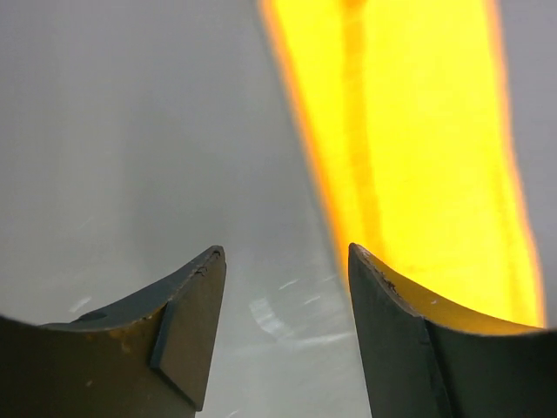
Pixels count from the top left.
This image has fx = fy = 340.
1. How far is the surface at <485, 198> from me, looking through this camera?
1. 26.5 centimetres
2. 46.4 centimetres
1. 26.5 centimetres
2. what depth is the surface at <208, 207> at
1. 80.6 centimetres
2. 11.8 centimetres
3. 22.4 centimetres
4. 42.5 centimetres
3. 22.4 centimetres
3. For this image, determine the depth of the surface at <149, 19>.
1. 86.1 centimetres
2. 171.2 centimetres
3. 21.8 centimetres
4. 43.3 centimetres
3. 21.8 centimetres
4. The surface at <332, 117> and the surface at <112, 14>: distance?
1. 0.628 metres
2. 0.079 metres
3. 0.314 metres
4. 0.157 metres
4. 0.157 metres
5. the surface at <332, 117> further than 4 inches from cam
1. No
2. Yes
2. Yes
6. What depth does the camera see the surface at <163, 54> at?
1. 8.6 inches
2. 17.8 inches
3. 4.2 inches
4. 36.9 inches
1. 8.6 inches
